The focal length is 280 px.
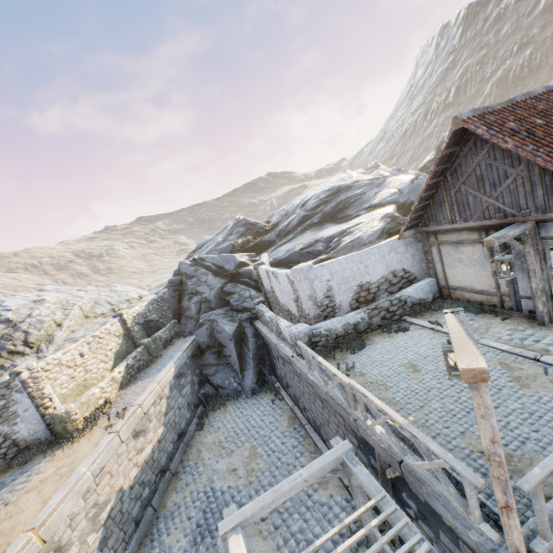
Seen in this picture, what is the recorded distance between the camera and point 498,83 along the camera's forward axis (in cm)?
6975

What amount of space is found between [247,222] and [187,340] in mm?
13066

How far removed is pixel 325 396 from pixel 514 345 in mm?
5229

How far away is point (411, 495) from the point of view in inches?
222

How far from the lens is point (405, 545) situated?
4.30 metres

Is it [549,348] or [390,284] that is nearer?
[549,348]

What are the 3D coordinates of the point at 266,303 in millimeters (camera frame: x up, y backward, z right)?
(-1667, -16938, -609)

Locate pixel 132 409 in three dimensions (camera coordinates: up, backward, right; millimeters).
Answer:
(-5288, -10953, -5699)

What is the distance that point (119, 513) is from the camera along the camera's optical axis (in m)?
9.02

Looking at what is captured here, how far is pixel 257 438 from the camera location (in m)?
12.0

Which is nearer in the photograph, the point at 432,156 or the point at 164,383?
the point at 164,383

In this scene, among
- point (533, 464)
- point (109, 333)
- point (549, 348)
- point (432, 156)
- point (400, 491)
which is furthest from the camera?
point (432, 156)

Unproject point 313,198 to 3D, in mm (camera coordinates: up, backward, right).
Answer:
(7450, -26344, 3499)

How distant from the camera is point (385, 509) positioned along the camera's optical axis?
16.2ft

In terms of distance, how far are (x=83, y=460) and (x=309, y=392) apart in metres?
7.85

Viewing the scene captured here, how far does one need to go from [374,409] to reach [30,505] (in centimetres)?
1006

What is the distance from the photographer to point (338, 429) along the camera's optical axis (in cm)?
850

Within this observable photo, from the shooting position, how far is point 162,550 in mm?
8766

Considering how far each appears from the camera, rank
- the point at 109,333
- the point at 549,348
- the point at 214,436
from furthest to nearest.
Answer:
the point at 109,333, the point at 214,436, the point at 549,348

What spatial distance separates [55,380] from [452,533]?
14.2m

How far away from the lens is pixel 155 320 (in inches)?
737

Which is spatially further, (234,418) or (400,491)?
(234,418)

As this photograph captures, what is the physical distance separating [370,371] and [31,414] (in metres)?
12.7
